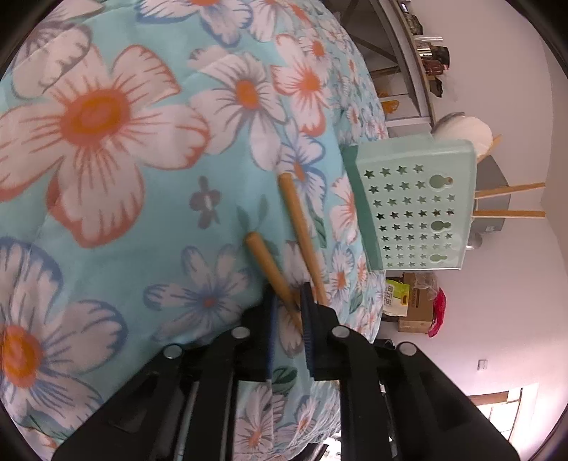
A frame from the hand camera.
> Locate the floral blanket with one point.
(142, 213)
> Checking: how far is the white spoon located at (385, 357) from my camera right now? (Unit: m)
I'd need a view that shows the white spoon, and this one doesn't.
